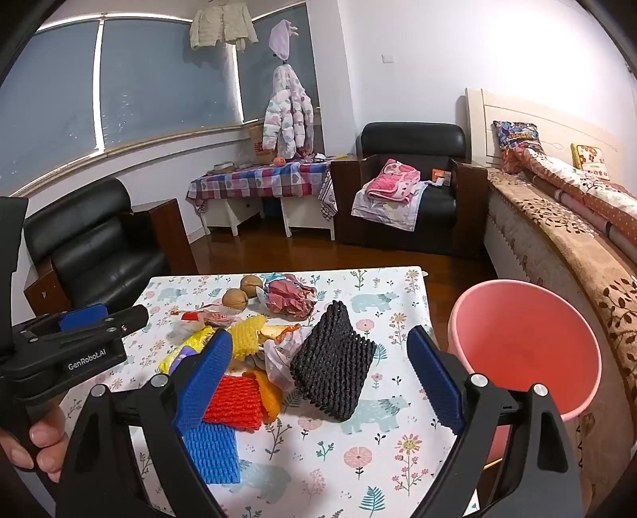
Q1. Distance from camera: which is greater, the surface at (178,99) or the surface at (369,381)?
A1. the surface at (178,99)

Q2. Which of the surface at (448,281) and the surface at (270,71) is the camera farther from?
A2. the surface at (270,71)

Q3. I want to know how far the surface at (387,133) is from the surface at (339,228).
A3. approximately 84 centimeters

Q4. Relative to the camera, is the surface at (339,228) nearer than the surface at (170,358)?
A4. nope

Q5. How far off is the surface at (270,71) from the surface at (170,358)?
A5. approximately 259 centimeters

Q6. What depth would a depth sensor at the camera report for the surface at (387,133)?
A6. approximately 160 centimeters

